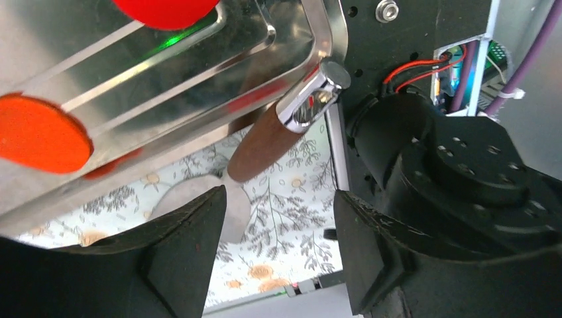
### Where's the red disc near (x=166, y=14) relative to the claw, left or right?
left

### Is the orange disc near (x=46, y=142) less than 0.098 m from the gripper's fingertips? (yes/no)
no

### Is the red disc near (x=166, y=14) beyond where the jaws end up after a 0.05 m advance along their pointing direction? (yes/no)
yes

